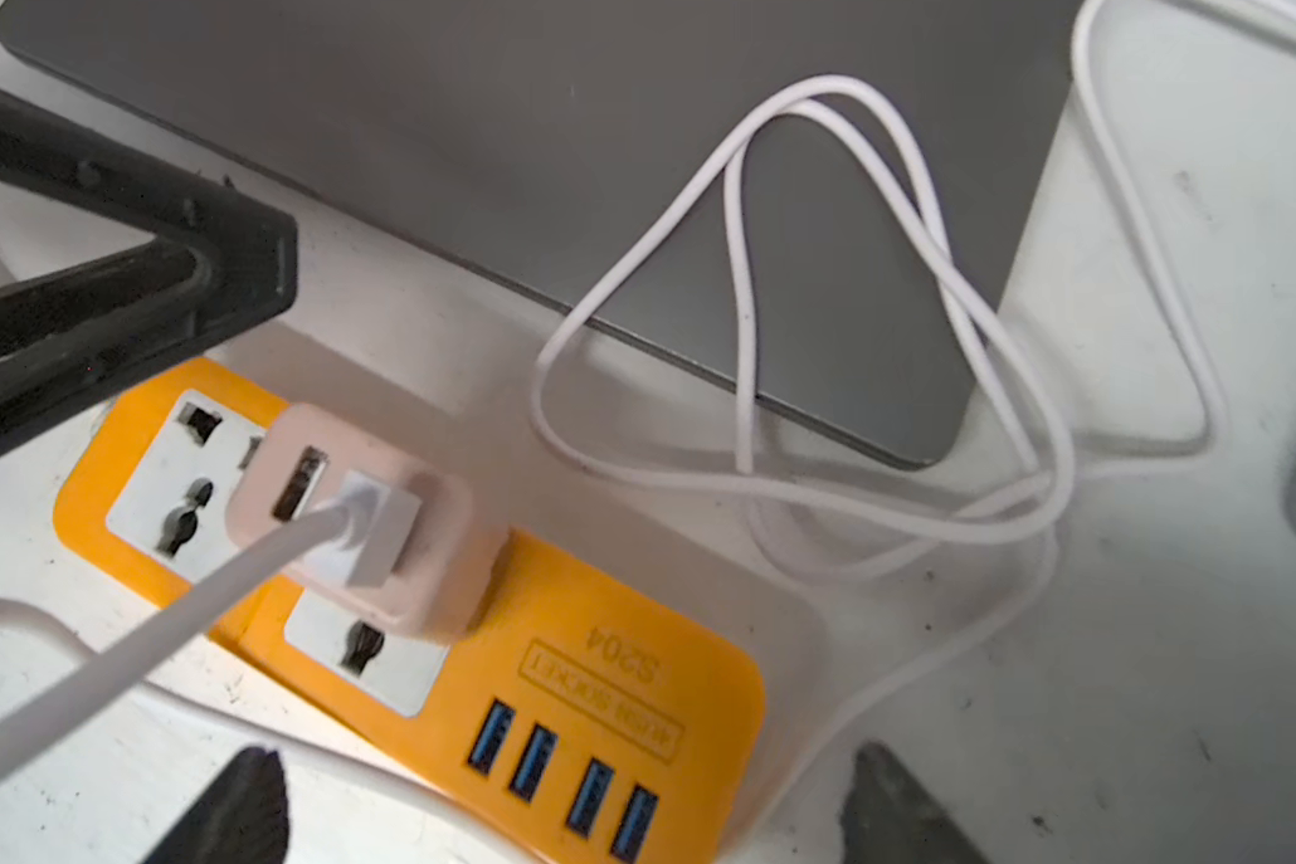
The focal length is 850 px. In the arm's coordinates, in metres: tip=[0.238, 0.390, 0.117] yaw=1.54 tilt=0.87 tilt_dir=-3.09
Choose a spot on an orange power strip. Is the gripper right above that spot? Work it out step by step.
Orange power strip: pixel (580, 718)
Spot straight below the gripper: (587, 752)
Error right in the picture ≈ -0.001 m
Error up in the picture ≈ 0.006 m
Picture right, in the arm's axes = (cos(yaw), sin(yaw)) = (cos(1.54), sin(1.54)) = (0.031, 1.000)
Picture up, in the arm's axes = (-sin(yaw), cos(yaw)) = (-1.000, 0.031)
Move = error right × picture right + error up × picture up = -0.001 × (0.031, 1.000) + 0.006 × (-1.000, 0.031) = (-0.006, -0.001) m
Target = tip + move = (0.238, 0.390) + (-0.006, -0.001) = (0.232, 0.389) m
Length of the move = √((-0.006)² + (-0.001)²) = 0.006 m
Lined up (within 0.02 m)? 0.006 < 0.02, so yes
